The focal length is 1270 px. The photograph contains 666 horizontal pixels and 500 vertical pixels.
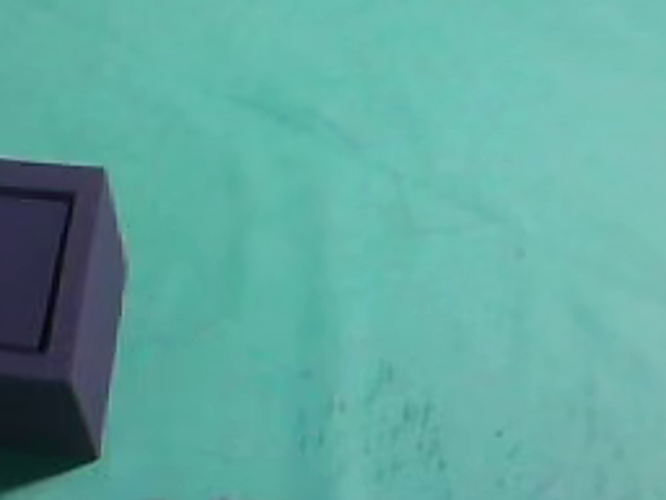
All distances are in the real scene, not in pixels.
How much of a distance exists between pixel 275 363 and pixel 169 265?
0.199ft

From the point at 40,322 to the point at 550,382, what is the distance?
0.198 metres

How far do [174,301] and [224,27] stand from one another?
0.449 ft

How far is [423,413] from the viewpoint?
48.8cm

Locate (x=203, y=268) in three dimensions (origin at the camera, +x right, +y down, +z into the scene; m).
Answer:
(-0.052, 0.007, 0.511)

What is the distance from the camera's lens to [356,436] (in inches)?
19.01

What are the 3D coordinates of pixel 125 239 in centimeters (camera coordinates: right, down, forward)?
(-8.5, -0.4, 51.6)

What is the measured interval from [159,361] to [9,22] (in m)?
0.184

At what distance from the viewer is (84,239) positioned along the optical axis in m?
0.424

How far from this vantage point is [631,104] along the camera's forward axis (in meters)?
0.553

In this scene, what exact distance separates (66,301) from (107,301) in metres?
0.055

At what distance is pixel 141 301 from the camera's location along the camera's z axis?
503 mm

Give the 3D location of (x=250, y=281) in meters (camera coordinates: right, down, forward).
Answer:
(-0.033, 0.013, 0.509)

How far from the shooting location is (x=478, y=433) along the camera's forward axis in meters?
0.486

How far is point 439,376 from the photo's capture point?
495 millimetres

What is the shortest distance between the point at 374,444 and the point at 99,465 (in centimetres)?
10.3

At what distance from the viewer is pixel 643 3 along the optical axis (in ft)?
1.892

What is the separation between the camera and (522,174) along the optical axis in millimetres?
536
